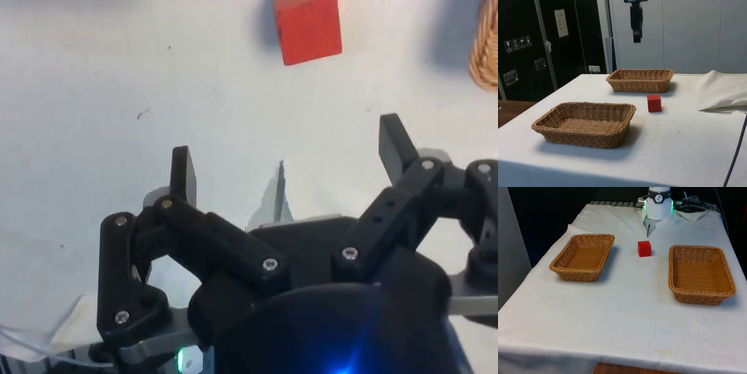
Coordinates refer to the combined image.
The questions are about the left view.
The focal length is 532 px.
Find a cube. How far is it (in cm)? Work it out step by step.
Position in the image: (307, 32)
Edges: (278, 33), (340, 25)
Size in the image = √((340 − 278)² + (33 − 25)²) = 63 px
Physical size ≈ 4.9 cm
Distance from the camera = focal length × physical size / size in the image = 532 × 4.9 / 63 = 41.4 cm
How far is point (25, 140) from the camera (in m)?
0.558
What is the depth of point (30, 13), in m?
0.473
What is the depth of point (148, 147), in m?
0.561
